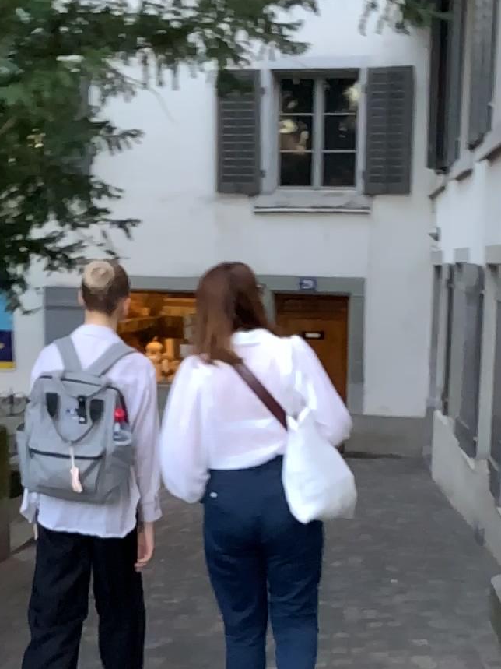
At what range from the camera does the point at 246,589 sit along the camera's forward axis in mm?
3966

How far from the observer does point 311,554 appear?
3.99 metres

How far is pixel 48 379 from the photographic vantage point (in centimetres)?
402

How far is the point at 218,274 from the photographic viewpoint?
13.1ft

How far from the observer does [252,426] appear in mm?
3883

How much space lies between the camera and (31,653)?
406cm

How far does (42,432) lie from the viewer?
13.1ft

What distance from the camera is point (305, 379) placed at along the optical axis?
390cm
